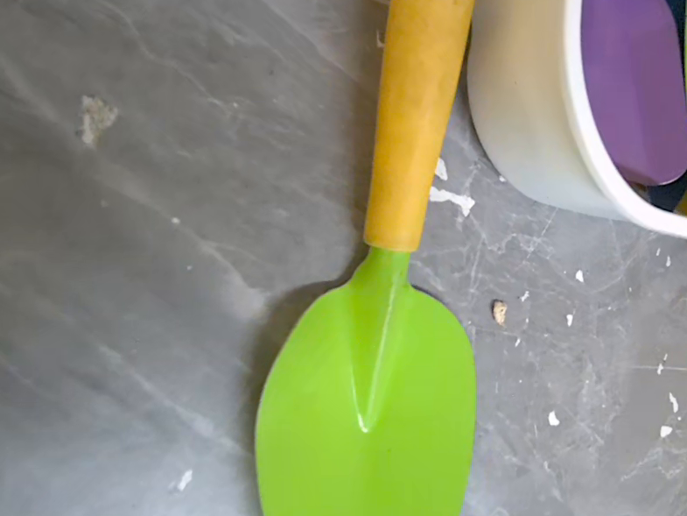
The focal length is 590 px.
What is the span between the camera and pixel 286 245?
0.181 metres

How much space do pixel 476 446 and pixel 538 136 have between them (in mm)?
109

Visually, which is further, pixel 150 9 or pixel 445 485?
pixel 445 485

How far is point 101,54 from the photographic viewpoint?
16.1 cm

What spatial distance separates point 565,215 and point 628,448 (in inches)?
4.25

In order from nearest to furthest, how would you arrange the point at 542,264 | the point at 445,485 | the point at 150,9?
1. the point at 150,9
2. the point at 445,485
3. the point at 542,264

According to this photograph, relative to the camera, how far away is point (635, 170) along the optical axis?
7.47 inches

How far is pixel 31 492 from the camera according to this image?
15.9 cm

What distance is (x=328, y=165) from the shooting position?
0.609ft

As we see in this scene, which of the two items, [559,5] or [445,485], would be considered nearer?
[559,5]

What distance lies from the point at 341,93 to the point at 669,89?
0.120m

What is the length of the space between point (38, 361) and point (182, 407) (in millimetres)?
33

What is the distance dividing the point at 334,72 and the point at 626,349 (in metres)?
0.169

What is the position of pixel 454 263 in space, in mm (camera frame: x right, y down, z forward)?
(40, 2, 205)

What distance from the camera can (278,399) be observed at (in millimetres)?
173

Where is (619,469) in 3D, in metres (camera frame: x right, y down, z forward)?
(0.122, 0.090, 0.244)

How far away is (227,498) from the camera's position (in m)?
0.177

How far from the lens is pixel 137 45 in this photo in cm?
16.4

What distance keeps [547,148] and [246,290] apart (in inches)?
3.66

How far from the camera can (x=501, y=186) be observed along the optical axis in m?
0.213

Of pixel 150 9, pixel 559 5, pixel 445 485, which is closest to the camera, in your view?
pixel 559 5

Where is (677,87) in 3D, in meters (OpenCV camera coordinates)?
(0.124, -0.061, 0.194)

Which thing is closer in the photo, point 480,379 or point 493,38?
point 493,38
